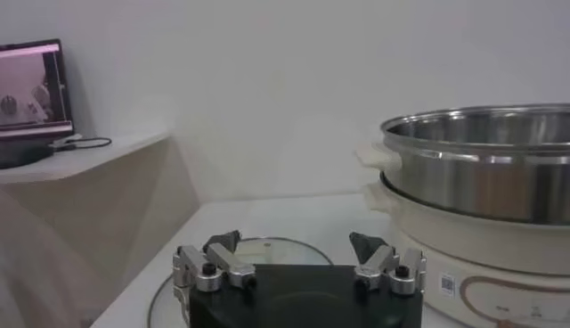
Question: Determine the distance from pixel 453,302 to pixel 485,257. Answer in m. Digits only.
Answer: 0.077

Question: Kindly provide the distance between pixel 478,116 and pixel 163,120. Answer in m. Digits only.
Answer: 0.708

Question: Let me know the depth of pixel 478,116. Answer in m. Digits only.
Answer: 0.483

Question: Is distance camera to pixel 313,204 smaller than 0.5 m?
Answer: nope

